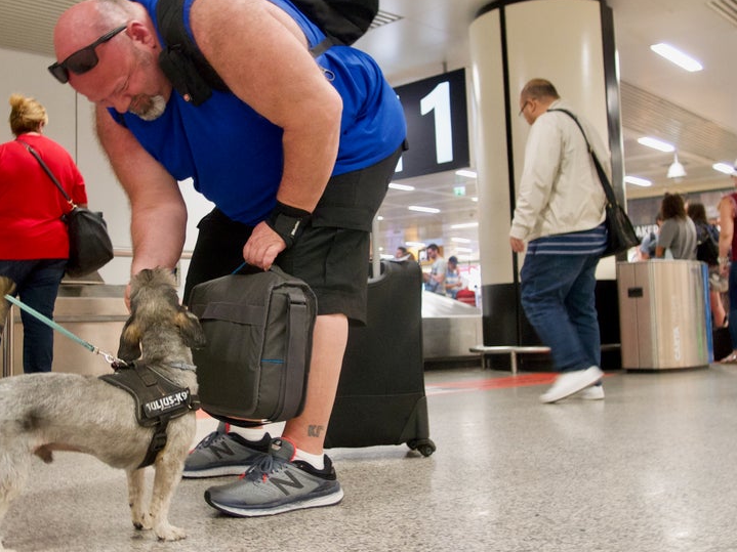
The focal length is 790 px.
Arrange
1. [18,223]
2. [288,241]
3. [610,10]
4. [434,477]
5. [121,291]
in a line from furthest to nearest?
1. [610,10]
2. [121,291]
3. [18,223]
4. [434,477]
5. [288,241]

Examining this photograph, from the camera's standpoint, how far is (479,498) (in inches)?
75.5

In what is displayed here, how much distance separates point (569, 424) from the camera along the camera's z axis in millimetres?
3313

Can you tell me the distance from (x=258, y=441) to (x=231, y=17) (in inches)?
51.9

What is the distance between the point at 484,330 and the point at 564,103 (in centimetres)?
333

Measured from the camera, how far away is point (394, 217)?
829 inches

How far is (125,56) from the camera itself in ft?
5.56

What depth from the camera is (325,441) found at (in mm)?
2485

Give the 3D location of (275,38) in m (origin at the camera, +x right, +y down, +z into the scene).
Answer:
(-0.20, -0.50, 1.65)

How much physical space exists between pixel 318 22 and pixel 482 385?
13.4ft

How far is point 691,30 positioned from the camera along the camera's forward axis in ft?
29.2

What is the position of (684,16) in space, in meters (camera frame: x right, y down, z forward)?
(3.31, -2.72, 8.41)

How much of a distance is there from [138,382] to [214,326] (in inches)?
12.5

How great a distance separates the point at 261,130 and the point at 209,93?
159 millimetres

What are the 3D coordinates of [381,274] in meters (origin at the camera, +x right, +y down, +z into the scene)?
(0.04, 0.00, 2.54)

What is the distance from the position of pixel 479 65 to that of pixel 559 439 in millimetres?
5429

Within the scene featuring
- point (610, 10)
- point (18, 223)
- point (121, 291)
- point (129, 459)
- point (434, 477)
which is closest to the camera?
point (129, 459)

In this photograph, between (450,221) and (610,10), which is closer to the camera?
(610,10)

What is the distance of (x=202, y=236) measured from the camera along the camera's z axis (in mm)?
2262

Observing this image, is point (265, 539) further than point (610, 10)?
No

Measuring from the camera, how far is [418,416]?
254cm

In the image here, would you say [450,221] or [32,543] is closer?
[32,543]

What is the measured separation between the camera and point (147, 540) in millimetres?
1569
